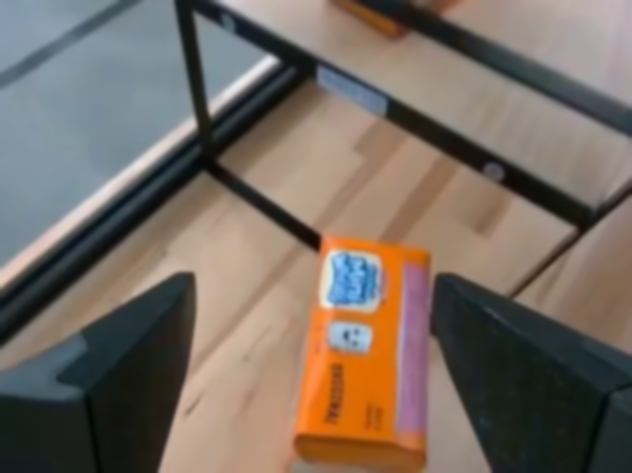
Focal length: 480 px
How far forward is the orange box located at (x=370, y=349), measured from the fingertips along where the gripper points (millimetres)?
29

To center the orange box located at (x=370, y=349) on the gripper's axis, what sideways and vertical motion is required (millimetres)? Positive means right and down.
19, 35

